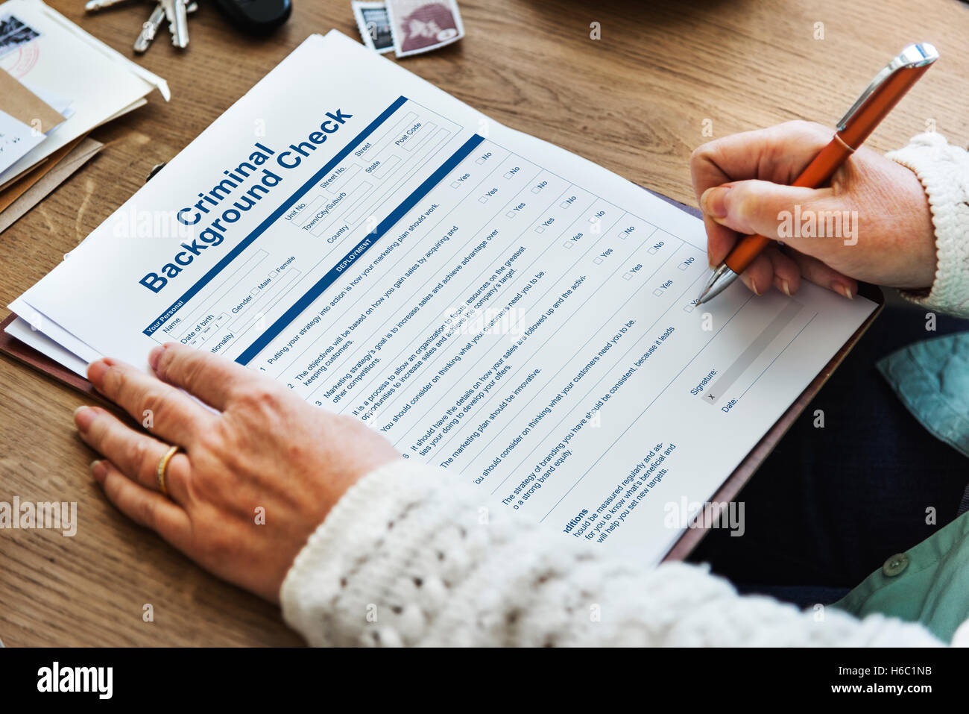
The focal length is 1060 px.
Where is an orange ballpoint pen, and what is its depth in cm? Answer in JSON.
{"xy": [836, 149], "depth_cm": 42.6}
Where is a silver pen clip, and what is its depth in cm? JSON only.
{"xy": [890, 69], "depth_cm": 39.2}
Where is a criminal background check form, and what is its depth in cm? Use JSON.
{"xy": [451, 299], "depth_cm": 44.3}
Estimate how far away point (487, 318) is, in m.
0.44
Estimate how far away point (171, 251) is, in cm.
45.4
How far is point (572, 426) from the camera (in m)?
0.42
